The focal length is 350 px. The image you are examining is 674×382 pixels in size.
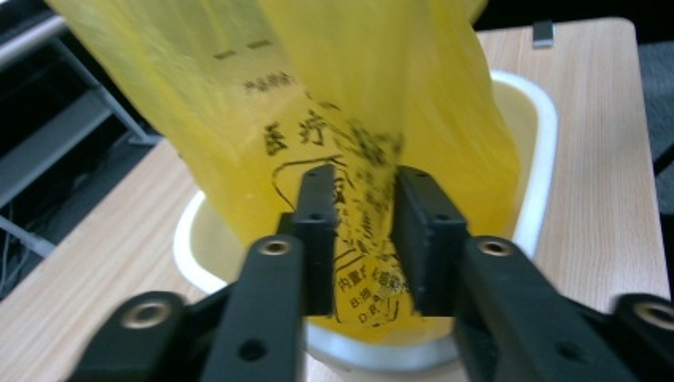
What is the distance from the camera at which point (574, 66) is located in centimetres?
35.9

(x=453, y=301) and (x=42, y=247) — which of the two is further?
(x=42, y=247)

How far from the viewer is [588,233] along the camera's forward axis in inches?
9.48

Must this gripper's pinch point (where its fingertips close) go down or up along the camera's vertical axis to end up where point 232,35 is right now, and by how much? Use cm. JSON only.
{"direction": "up", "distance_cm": 6.0}

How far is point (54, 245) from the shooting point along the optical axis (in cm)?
160.4

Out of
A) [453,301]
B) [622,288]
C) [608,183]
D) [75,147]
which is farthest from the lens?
[75,147]

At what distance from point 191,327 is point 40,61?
85.86 inches

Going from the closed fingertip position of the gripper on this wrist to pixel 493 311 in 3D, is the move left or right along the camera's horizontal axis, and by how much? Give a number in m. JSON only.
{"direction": "right", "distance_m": 0.018}

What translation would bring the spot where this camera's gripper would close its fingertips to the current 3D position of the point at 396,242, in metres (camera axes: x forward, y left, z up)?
(-0.011, -0.008, -0.008)

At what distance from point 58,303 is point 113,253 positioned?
69mm

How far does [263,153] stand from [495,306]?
0.328 feet

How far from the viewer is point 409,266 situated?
9.2 centimetres

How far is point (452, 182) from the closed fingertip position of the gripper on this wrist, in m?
0.055

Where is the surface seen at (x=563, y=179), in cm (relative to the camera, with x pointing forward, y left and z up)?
(27.5, -18.2, 1.0)

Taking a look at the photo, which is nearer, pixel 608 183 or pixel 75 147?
pixel 608 183

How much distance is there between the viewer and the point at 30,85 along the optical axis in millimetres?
1637

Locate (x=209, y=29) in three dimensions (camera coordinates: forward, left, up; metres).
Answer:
(0.109, 0.041, 0.051)

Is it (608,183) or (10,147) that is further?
(10,147)

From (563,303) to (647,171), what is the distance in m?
0.280

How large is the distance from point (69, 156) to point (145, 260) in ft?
6.452

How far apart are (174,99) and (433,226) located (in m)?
0.103

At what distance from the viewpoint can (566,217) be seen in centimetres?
25.3

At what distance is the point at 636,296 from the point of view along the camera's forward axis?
63mm

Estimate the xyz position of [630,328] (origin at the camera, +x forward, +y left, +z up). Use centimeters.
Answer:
(5.7, -4.9, -2.3)

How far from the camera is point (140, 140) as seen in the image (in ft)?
6.463

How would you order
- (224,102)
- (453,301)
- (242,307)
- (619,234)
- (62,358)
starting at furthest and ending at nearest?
(62,358) → (619,234) → (224,102) → (453,301) → (242,307)

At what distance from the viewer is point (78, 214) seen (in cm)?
175.8
